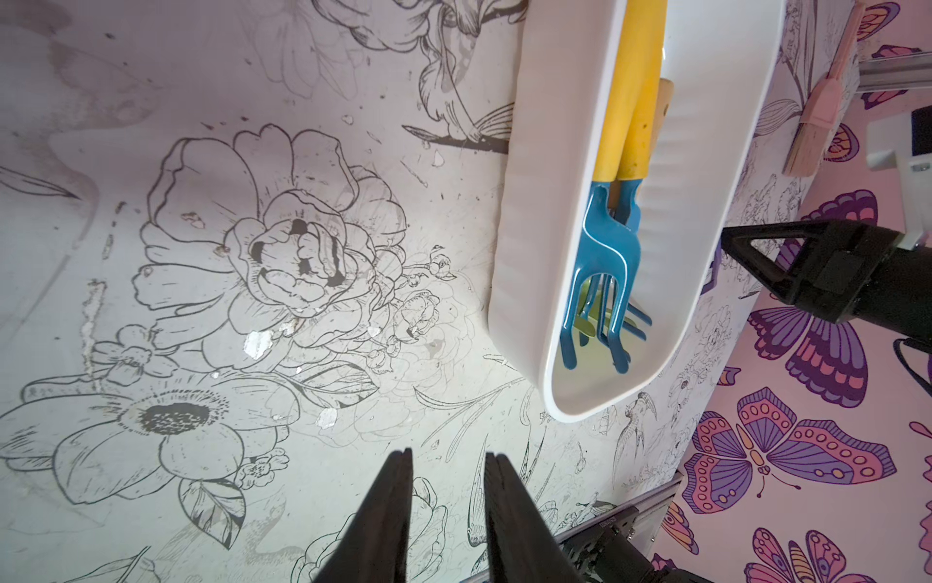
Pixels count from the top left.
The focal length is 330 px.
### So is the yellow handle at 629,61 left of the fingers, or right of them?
right

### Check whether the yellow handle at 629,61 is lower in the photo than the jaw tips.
no

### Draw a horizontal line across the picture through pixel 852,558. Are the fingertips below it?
no

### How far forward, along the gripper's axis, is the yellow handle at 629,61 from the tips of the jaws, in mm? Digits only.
119

